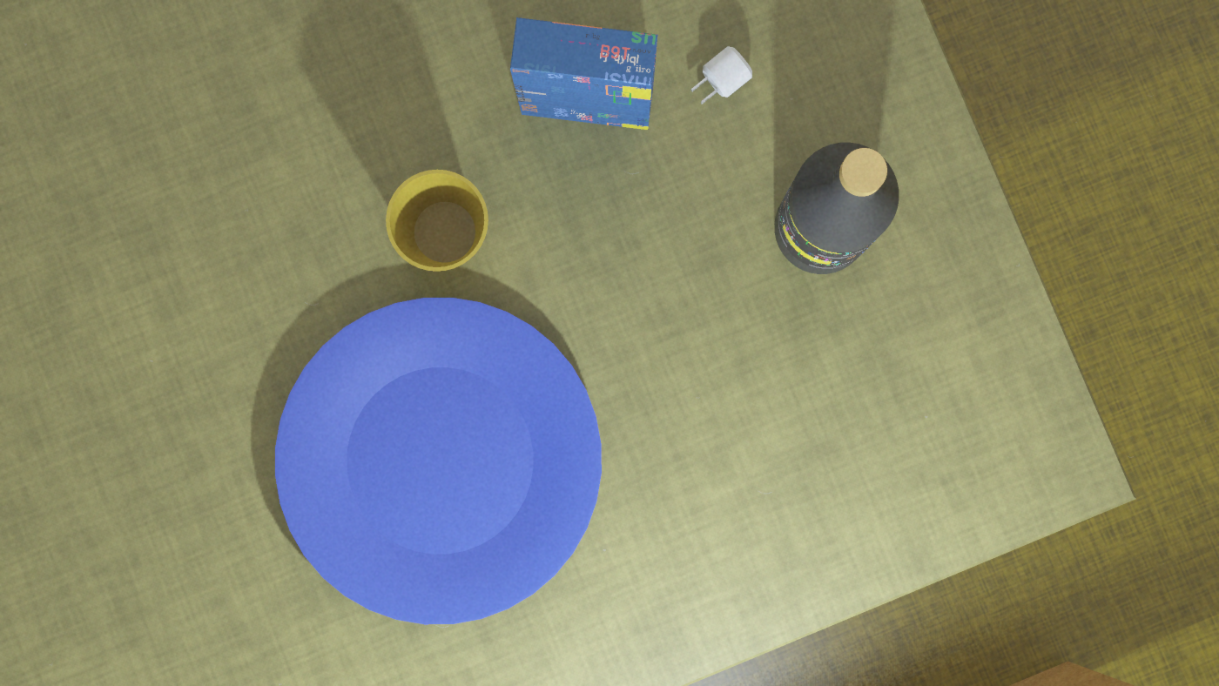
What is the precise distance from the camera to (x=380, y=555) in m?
1.695

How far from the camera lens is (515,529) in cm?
169.9

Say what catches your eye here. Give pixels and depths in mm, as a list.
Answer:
- bottle (836,207): 1491 mm
- charger (725,72): 1703 mm

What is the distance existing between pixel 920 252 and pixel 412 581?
19.01 inches

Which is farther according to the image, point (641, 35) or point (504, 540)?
point (504, 540)

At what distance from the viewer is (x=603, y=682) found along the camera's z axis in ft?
5.565

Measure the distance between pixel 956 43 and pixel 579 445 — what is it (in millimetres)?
939

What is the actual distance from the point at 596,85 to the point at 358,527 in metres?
0.406

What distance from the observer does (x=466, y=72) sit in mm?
1731

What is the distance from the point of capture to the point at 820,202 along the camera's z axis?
4.928ft

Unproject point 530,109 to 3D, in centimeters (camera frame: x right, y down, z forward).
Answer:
(-6.2, -18.5, 169.8)

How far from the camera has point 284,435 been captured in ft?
5.549

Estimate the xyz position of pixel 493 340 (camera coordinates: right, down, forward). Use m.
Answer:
(-0.092, -0.002, 1.702)

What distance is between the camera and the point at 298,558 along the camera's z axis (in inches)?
67.09

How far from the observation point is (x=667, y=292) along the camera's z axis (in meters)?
1.718

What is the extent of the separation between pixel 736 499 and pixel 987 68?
0.899 metres

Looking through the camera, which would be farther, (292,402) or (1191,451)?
(1191,451)

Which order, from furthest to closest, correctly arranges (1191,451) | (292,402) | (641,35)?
(1191,451), (292,402), (641,35)
